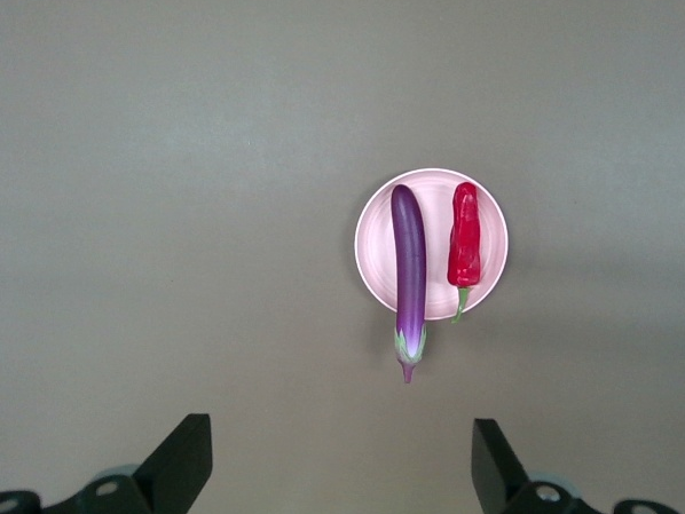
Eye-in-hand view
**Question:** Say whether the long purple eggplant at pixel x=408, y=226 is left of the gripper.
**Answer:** nope

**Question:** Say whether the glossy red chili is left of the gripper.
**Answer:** nope

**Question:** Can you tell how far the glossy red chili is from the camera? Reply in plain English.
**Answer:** Estimated at 55.3cm.

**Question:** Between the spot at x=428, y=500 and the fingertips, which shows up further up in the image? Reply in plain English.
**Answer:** The fingertips are further up in the image.

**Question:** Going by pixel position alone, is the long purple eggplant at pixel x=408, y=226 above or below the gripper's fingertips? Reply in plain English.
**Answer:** The long purple eggplant at pixel x=408, y=226 appears above the gripper's fingertips in the image.

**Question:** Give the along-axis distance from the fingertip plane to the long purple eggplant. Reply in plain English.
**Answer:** Roughly 39.8cm ahead of the tips.

